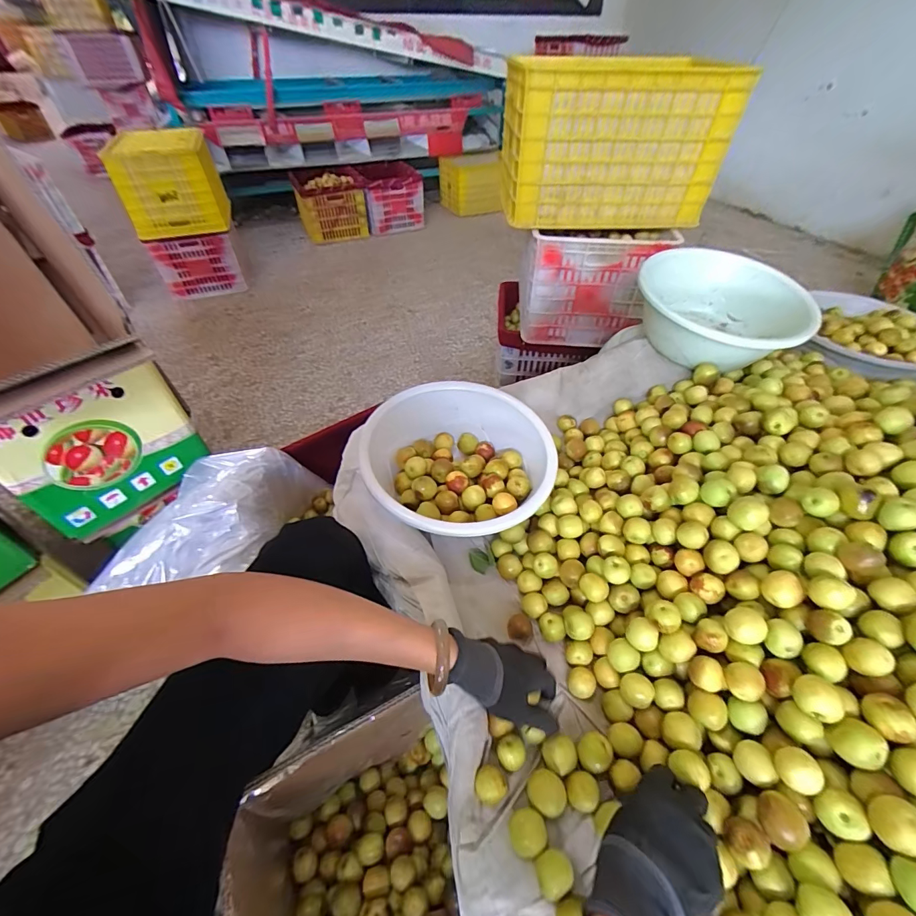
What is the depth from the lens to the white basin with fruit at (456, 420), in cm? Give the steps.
Edge pixels: (358, 459), (558, 459)
Actual size across the line of sight: about 31.0 cm
Size in pixels = 558 - 358 = 200 px
Focal length: about 400 px
Distance = focal length * actual size / size in pixels = 400 * 31.0 / 200 = 62.0 cm
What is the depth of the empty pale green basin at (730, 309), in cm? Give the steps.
Edge pixels: (642, 304), (821, 317)
Actual size across the line of sight: about 32.9 cm
Size in pixels = sqrt((821 - 642)^2 + (317 - 304)^2) = 179 px
Distance = focal length * actual size / size in pixels = 400 * 32.9 / 179 = 73.5 cm
